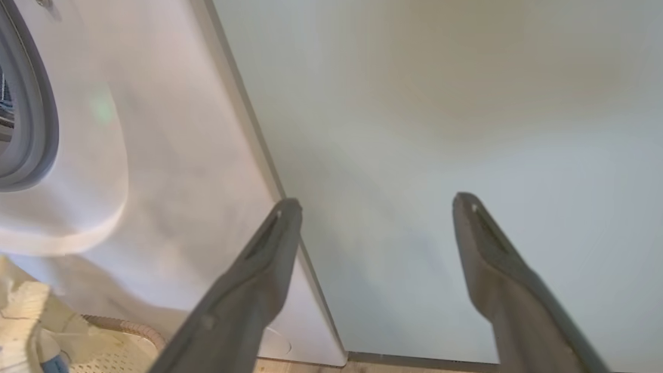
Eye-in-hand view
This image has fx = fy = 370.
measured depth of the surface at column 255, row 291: 8.2 cm
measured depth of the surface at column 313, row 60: 18.3 cm
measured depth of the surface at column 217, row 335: 7.2 cm
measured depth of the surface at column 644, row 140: 16.9 cm
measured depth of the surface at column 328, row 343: 42.6 cm
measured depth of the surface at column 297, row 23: 17.2 cm
